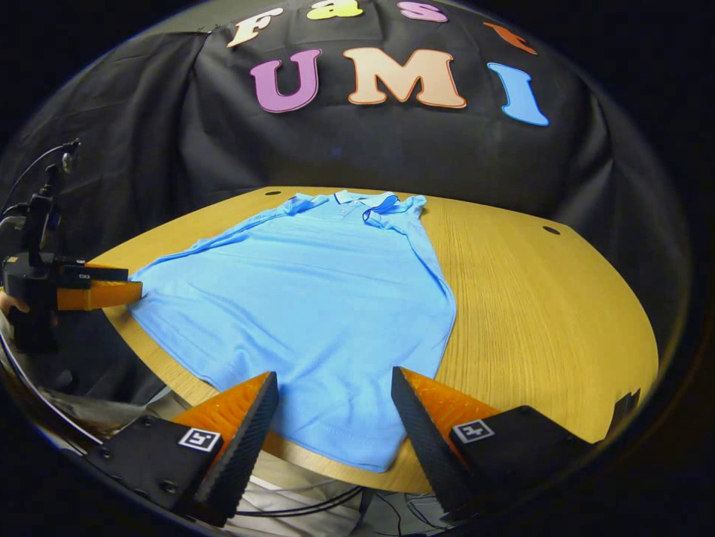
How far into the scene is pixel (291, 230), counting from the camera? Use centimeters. 40.4
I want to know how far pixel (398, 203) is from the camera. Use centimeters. 52.1
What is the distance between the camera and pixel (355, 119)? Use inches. 24.7
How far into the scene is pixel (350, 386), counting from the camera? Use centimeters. 15.1
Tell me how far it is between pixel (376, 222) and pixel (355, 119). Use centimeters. 49.8
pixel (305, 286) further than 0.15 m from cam yes
